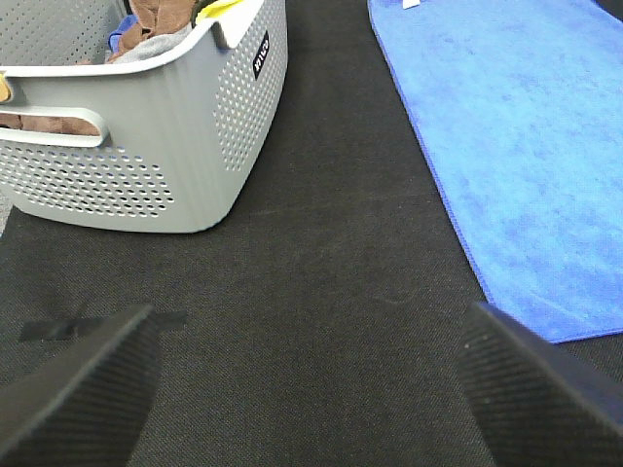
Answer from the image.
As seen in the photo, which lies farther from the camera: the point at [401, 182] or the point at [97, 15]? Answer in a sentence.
The point at [97, 15] is the more distant one.
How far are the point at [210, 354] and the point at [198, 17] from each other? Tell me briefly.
346 mm
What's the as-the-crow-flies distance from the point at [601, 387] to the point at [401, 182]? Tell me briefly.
402 mm
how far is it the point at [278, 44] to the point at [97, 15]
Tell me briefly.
Roughly 231 mm in a straight line.
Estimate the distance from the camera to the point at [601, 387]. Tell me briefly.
About 81 mm.
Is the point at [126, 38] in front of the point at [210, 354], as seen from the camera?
no
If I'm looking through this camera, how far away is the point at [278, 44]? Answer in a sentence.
It's roughly 515 mm from the lens.
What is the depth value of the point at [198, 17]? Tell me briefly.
508 mm or so.
